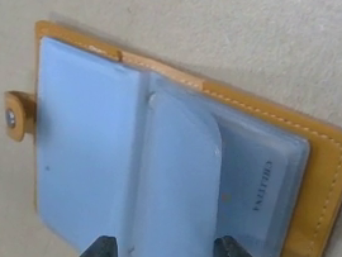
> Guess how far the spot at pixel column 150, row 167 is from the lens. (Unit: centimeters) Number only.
18.7
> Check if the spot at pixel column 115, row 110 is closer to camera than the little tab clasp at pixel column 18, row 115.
yes
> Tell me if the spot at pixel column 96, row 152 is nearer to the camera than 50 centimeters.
yes
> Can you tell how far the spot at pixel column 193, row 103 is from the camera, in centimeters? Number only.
17.1
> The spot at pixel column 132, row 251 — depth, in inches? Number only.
7.9
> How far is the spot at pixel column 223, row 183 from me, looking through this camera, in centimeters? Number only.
16.3
